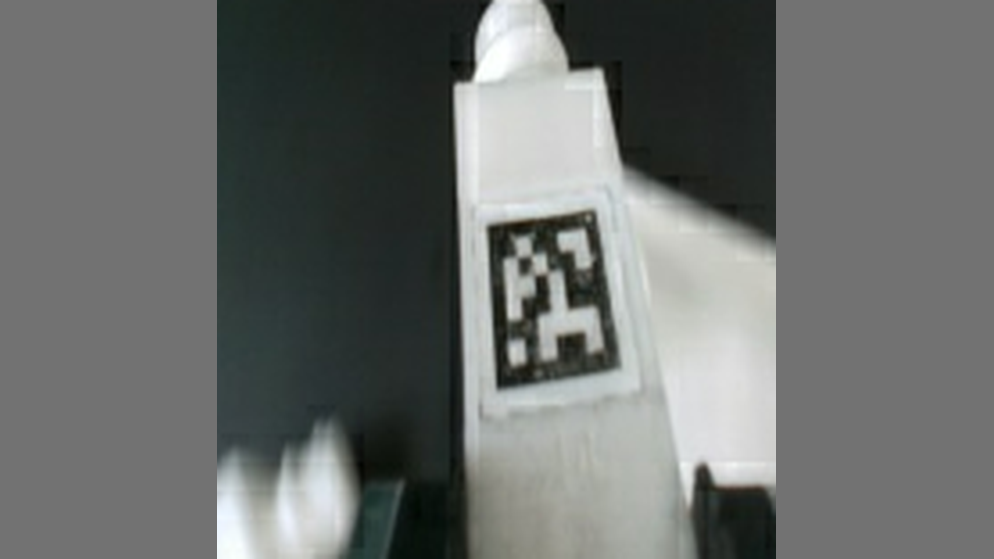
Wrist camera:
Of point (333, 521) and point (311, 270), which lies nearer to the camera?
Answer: point (333, 521)
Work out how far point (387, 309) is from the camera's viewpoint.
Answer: approx. 211 mm
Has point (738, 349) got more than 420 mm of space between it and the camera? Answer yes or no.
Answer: no
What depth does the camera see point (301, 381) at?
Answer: approx. 210 mm
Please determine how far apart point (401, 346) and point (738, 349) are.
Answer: approx. 122 mm
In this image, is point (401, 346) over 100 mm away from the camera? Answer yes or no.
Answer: yes
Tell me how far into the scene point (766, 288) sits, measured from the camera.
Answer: approx. 199 mm
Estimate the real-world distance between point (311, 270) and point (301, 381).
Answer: approx. 23 mm
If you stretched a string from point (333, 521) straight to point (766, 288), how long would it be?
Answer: approx. 155 mm
